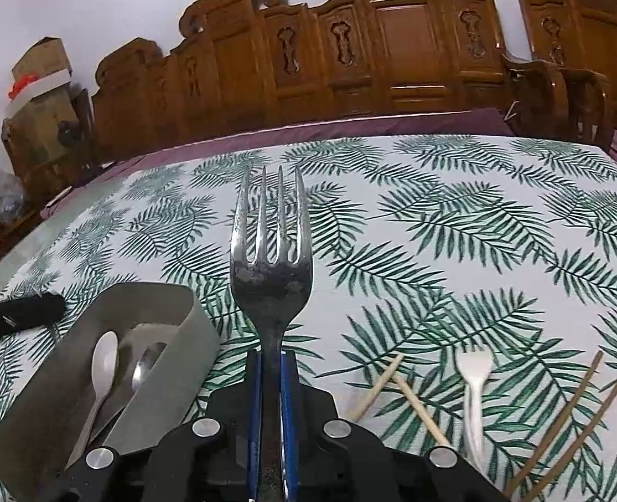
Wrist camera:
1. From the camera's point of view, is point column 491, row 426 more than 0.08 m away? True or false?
True
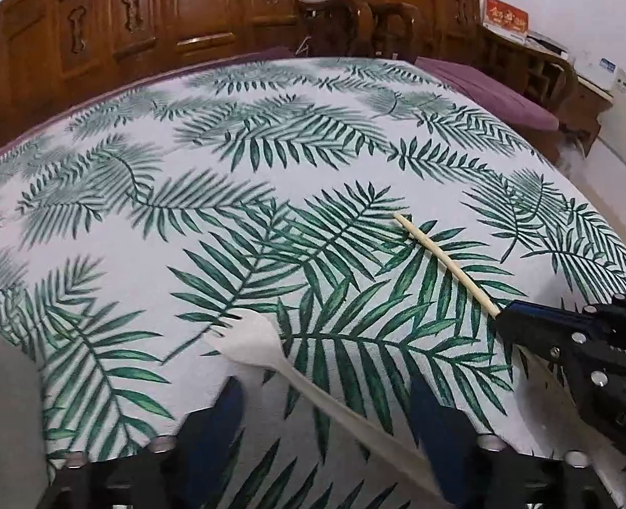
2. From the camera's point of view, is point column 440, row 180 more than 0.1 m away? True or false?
True
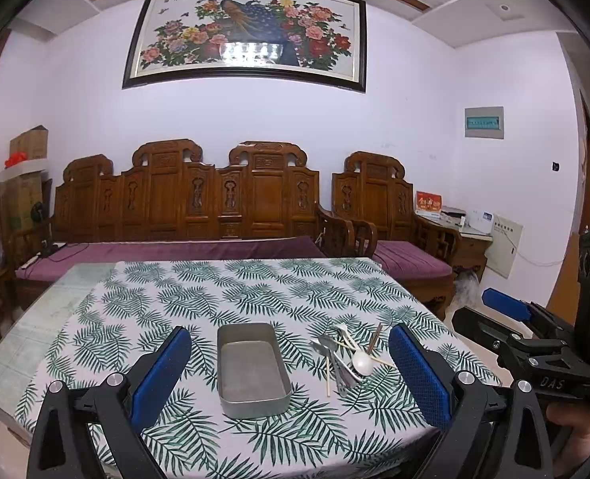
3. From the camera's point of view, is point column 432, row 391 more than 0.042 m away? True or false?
True
